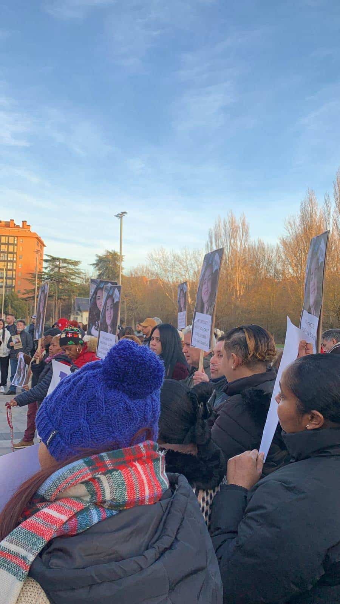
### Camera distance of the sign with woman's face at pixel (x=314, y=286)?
332 cm from the camera.

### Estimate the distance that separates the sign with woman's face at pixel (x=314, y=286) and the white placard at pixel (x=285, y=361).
The distance is about 42 cm.

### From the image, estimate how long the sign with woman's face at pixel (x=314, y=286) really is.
That's around 51 cm.

